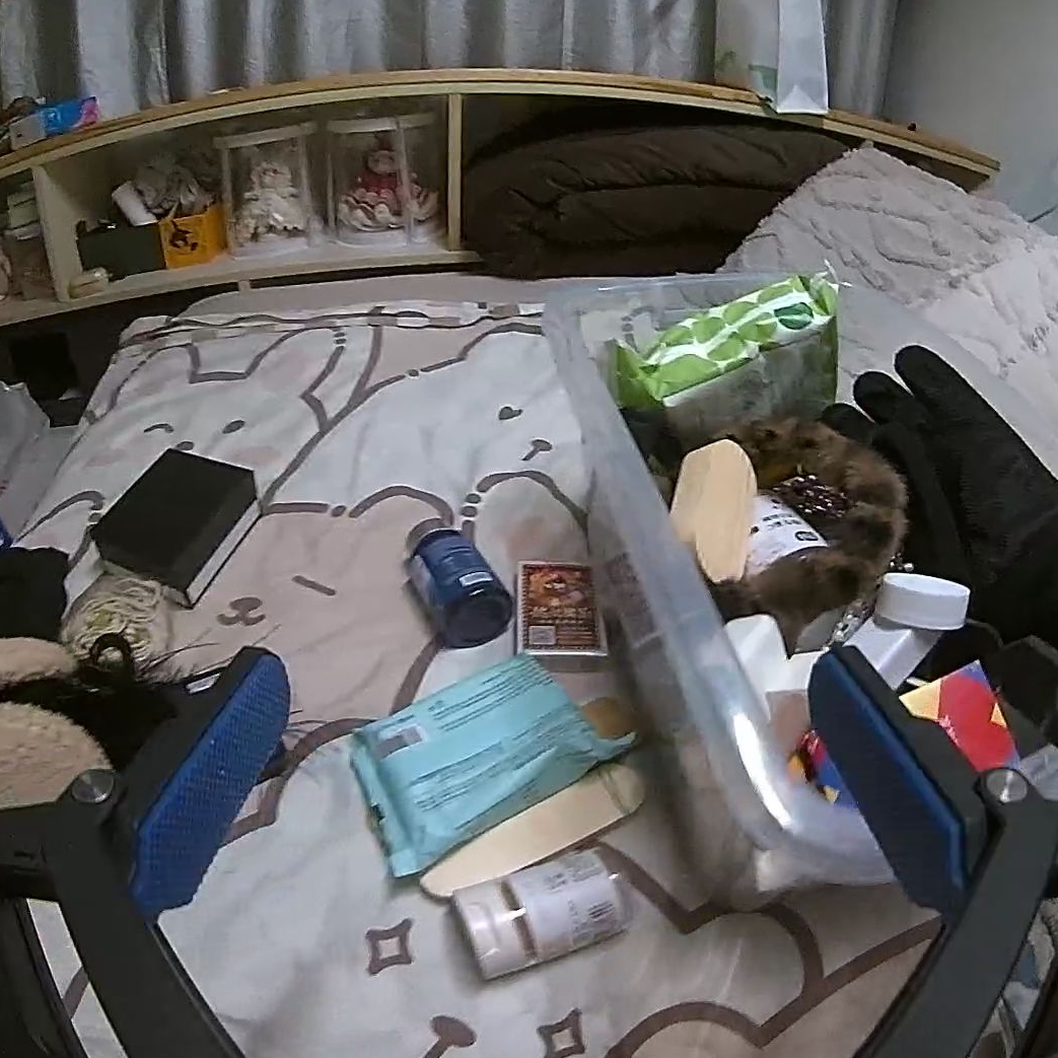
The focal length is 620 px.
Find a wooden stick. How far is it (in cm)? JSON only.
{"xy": [541, 825], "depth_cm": 29.4}
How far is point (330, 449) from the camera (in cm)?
55.2
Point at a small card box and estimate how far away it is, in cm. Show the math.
Pixel: (561, 607)
Edges: (518, 609), (596, 609)
Size in pixels = 596 - 518 = 78 px
Actual size ≈ 5.3 cm
Depth = focal length × actual size / size in pixels = 620 × 5.3 / 78 = 42.1 cm
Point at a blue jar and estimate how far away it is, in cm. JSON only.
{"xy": [460, 586], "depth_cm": 38.7}
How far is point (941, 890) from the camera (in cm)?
5.6
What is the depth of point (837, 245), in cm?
68.6
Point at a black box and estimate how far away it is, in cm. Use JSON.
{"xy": [175, 510], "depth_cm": 41.4}
